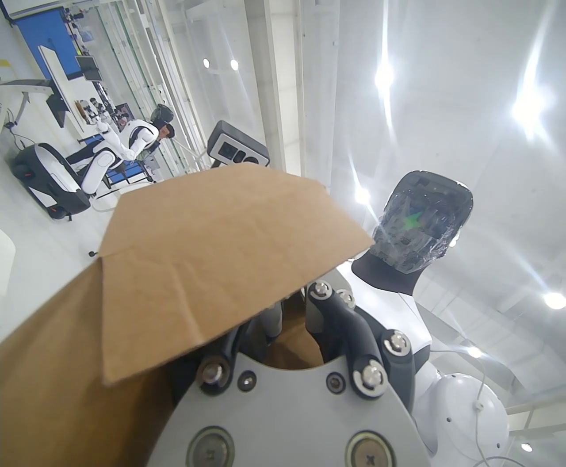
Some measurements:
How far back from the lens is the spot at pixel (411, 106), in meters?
3.600 meters
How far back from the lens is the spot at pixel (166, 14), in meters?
4.293 meters
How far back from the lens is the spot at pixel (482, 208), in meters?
3.478 meters
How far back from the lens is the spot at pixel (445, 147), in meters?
3.542 meters
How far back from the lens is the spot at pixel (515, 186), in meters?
2.964 meters
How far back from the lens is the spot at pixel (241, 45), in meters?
4.469 meters
